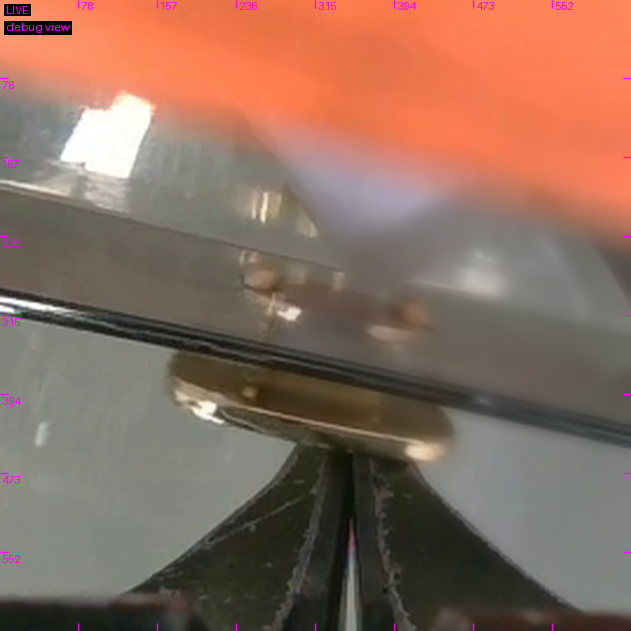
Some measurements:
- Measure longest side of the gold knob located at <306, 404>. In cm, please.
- around 3.8 centimeters
